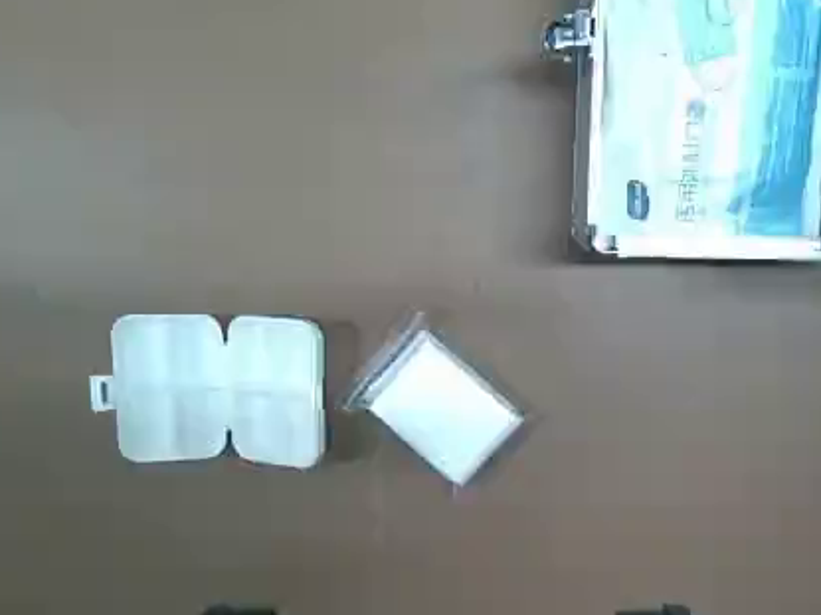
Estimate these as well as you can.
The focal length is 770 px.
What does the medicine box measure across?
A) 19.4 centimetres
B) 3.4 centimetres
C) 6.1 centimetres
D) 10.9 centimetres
D
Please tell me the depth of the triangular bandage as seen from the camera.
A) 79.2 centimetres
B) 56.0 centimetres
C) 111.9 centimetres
B
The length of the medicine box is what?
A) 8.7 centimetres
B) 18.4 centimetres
B
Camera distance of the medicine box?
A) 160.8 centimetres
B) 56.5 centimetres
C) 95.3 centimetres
B
